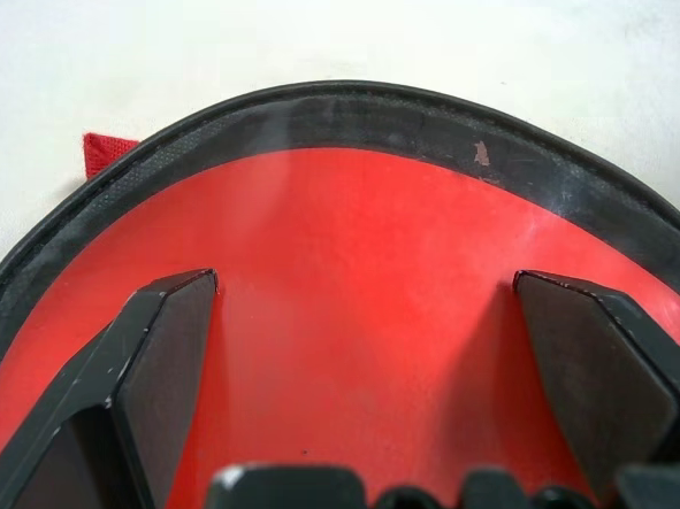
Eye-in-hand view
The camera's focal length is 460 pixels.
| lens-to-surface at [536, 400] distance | 9.5 centimetres |
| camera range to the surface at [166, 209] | 11.3 centimetres |
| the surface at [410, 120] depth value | 12.5 centimetres |
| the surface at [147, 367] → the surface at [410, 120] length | 9.3 centimetres |
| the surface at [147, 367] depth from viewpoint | 6.6 centimetres |
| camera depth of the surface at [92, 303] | 10.0 centimetres |
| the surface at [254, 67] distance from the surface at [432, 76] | 6.0 centimetres |
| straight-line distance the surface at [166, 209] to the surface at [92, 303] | 2.8 centimetres |
